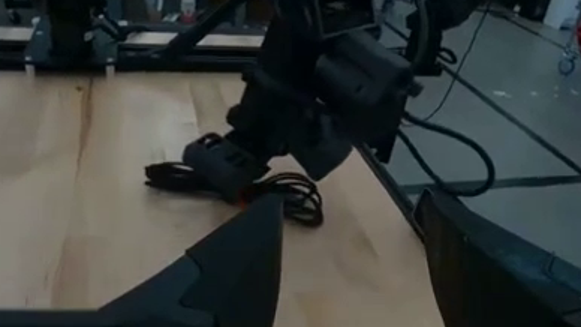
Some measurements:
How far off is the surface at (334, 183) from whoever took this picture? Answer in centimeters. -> 58.3 centimeters
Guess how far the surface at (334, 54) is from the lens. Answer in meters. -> 0.379 meters
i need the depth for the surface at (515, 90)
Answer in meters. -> 3.487 meters
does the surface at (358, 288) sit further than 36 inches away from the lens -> no
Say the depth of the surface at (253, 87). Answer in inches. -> 16.7 inches
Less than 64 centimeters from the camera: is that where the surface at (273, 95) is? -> yes
